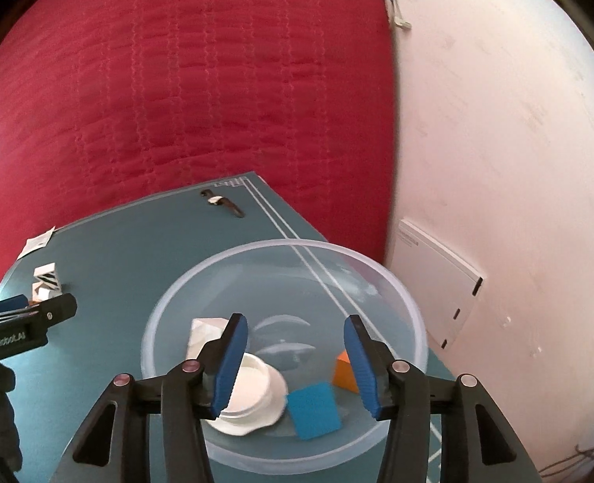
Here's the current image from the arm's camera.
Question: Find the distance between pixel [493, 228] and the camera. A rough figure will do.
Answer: Estimated at 49 cm.

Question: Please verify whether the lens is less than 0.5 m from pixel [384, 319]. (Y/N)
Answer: Y

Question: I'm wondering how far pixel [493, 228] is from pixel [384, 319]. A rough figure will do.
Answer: That's roughly 54 cm.

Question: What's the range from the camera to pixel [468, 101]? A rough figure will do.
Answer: 46 cm or so.

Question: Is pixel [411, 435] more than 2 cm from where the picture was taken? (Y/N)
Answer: Y

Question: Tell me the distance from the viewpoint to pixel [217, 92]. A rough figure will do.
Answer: Pixel [217, 92] sits about 52 cm away.

